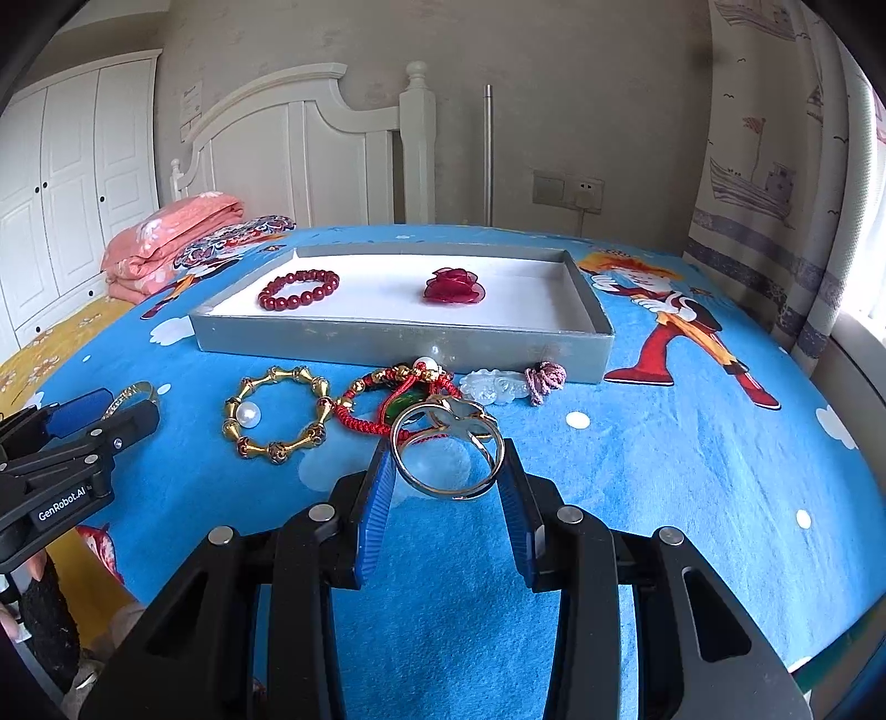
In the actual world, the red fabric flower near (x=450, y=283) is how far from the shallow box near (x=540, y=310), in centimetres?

About 7.3 cm, straight-line.

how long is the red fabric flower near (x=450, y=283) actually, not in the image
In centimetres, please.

4.5 cm or so.

